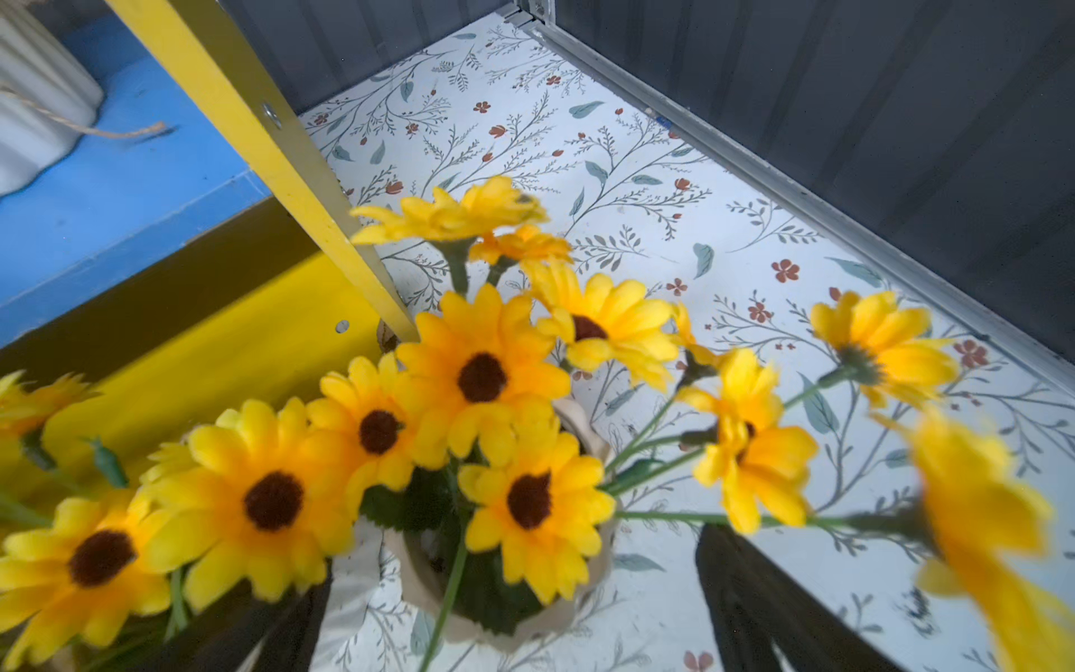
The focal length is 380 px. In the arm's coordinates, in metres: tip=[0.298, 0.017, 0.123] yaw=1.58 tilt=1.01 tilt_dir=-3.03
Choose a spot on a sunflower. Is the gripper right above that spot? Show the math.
Sunflower: at (80, 579)
Spot straight below the gripper: (523, 544)
Gap right in the picture ≈ -0.111 m
Gap up in the picture ≈ -0.009 m
Picture right, in the arm's axes = (cos(yaw), sin(yaw)) = (cos(1.58), sin(1.58)) = (-0.009, 1.000)
Picture up, in the arm's axes = (-sin(yaw), cos(yaw)) = (-1.000, -0.009)
Move = gap right × picture right + gap up × picture up = -0.111 × (-0.009, 1.000) + (-0.009) × (-1.000, -0.009) = (0.010, -0.111) m
Goal = tip + move = (0.298, 0.017) + (0.010, -0.111) = (0.308, -0.094) m
Length of the move = √(0.010² + (-0.111)²) = 0.111 m
Lined up (within 0.02 m)? 0.111 ≥ 0.02, so no
